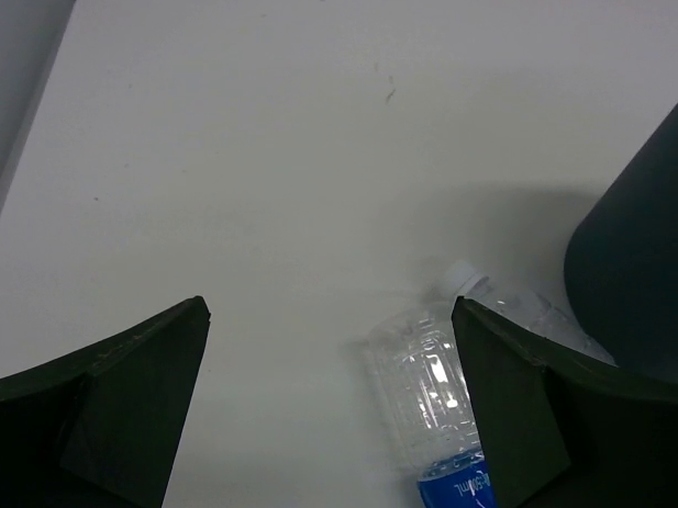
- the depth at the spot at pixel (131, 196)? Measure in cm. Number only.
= 37.8
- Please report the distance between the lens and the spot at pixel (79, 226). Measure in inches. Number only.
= 14.5
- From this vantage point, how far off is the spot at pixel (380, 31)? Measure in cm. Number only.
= 45.1
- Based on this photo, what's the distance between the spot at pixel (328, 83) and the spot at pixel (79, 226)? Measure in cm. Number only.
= 26.0
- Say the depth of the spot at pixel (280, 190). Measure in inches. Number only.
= 14.7
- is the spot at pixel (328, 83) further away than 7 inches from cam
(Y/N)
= Y
